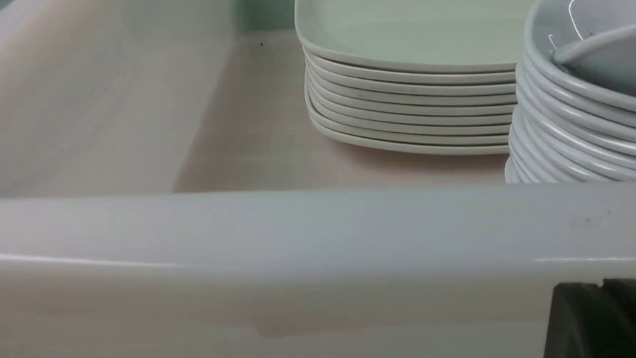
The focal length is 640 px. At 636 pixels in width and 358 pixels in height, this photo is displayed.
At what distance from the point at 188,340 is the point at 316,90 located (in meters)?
0.255

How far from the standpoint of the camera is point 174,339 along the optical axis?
16.2 centimetres

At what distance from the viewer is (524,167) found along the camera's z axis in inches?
11.00

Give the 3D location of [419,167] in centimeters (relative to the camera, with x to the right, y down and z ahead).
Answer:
(6.5, -0.8, 40.9)

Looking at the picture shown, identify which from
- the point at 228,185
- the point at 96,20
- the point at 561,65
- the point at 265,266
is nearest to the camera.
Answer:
the point at 265,266

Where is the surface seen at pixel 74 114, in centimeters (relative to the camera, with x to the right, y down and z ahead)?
(-11.0, -3.0, 29.9)

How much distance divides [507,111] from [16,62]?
256 mm

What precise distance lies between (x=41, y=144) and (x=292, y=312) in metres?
0.179

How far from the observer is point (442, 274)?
0.123 metres

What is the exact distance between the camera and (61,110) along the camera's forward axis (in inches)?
11.33

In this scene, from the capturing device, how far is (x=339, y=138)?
1.335 feet

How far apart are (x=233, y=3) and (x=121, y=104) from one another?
0.266m

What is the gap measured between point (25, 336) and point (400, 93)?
0.818ft

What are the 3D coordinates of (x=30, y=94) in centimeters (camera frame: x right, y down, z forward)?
(-11.5, -3.4, 26.4)

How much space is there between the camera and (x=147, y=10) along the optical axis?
15.19 inches

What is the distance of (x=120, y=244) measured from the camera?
0.137 metres

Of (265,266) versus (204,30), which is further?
(204,30)

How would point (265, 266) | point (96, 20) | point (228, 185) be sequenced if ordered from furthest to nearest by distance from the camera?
point (228, 185), point (96, 20), point (265, 266)

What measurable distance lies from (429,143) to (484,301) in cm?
26.9

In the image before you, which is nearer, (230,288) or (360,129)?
(230,288)

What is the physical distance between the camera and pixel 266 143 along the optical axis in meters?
0.453

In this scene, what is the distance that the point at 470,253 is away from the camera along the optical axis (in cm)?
12.3

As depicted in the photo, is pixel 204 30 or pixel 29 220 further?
pixel 204 30
